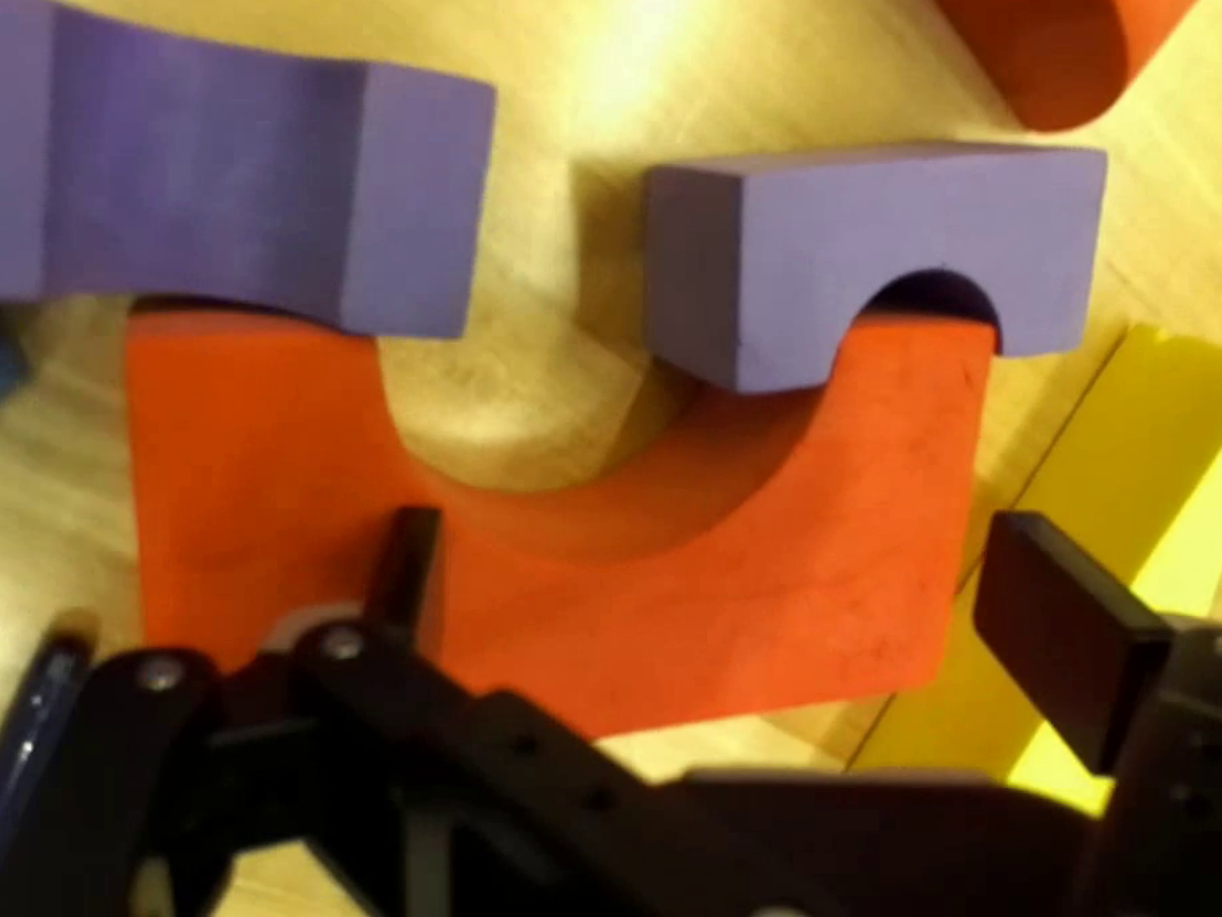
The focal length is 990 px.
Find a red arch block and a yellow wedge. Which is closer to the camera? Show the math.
Red arch block: pixel (238, 487), depth ~ 14.4 cm
Yellow wedge: pixel (1142, 460), depth ~ 20.8 cm
Depths: 14.4 < 20.8
Closer: red arch block
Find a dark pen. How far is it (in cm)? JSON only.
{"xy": [16, 754], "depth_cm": 17.7}
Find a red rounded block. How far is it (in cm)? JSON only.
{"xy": [1073, 28], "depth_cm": 17.8}
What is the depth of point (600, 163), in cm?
18.6
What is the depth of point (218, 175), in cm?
13.9
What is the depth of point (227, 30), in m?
0.159
